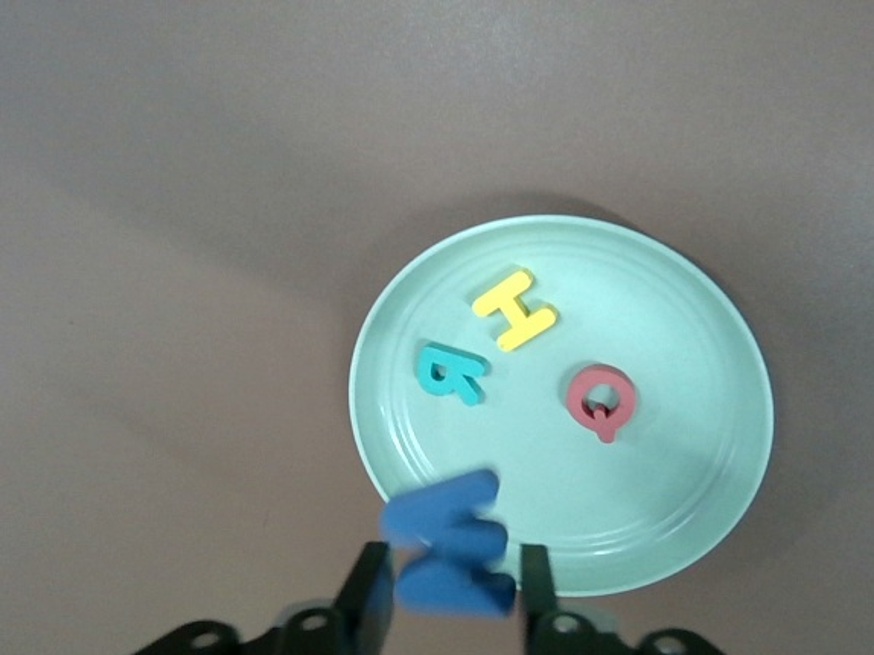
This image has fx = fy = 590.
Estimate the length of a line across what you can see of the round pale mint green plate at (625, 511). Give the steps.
Physical span: about 19.6 cm
Edge pixels: (386, 288), (747, 506)
Span in the image = sqrt((747 - 386)^2 + (506 - 288)^2) = 422 px
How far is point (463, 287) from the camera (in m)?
0.281
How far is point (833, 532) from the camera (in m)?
0.299
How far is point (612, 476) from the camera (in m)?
0.305
